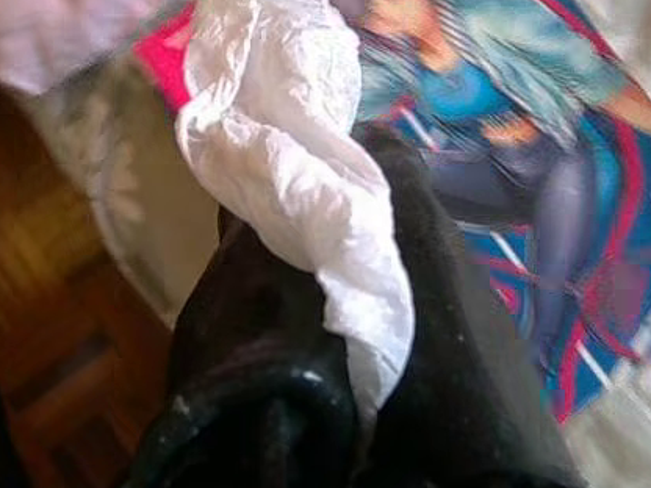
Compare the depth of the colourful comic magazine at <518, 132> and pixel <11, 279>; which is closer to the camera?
The colourful comic magazine at <518, 132>
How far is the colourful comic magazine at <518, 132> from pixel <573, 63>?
0.033 m
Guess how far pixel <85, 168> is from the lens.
0.270 m
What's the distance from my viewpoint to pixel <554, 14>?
0.236 m
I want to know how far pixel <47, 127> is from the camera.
0.269 m
